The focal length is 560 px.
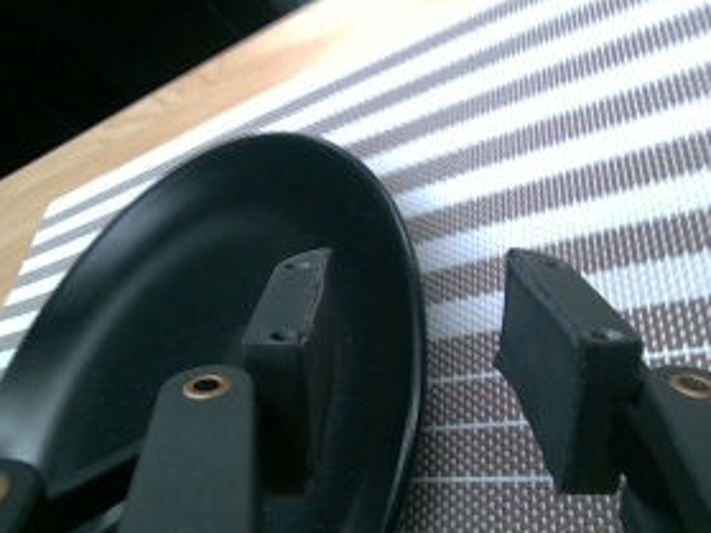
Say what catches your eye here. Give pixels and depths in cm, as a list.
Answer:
- plate (179, 302): 22.6 cm

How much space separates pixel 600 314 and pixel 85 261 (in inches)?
9.01

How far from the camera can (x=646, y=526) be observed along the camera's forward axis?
0.216ft

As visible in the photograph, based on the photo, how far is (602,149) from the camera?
0.153 metres

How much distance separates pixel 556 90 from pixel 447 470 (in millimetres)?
119

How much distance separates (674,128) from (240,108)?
21.5 cm

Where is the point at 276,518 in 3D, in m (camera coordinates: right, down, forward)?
(-0.022, 0.070, 0.154)

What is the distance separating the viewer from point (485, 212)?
0.167m

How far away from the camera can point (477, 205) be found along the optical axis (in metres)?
0.170

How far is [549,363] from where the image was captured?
8.1 cm

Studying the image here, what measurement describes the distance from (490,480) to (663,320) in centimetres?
5.5

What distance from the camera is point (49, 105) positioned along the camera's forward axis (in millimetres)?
1240

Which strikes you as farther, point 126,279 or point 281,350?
point 126,279

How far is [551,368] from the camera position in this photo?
0.080 meters

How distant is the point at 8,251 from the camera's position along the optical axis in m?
0.403

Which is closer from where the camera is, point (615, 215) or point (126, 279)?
point (615, 215)

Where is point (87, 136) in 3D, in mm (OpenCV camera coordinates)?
(-202, -98, 423)
